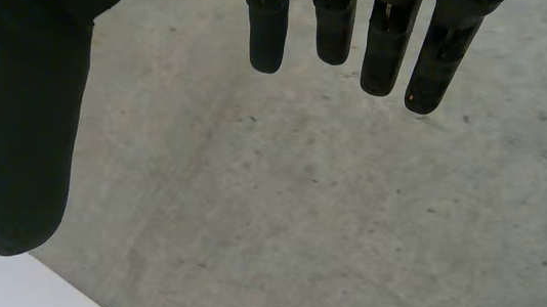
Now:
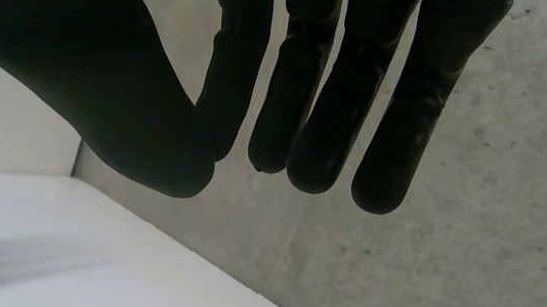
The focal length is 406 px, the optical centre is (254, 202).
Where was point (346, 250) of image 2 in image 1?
[183, 262]
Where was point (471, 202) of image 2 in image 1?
[296, 229]
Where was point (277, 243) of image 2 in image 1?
[116, 248]
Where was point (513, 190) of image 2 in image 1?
[330, 223]
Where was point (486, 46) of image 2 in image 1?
[324, 95]
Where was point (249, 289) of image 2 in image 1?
[81, 293]
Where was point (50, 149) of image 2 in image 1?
out of view
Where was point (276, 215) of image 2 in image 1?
[118, 220]
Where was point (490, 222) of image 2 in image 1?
[309, 248]
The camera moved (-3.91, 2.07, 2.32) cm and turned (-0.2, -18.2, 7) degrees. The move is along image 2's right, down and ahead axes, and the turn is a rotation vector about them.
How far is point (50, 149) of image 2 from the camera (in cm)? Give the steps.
Match in image 1: out of view, so can't triangulate
Estimated depth: about 90.0 cm
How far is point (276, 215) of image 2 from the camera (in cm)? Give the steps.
Match in image 1: (118, 220)
Lens distortion: small
Without the rotation = (118, 220) rotated by (0.2, 18.2, -7) degrees = (254, 226)
Shift in x = 254 - 276 = -22 px
Pixels from centre = 254 - 254 = 0 px
Depth = (focal length * move right - pixels from centre * move ahead) / shift = (406 * (-3.91) - 0 * 2.32) / (-22) = (-1587.46 - 0) / (-22) = -1587.46 / (-22) = 72.2 cm
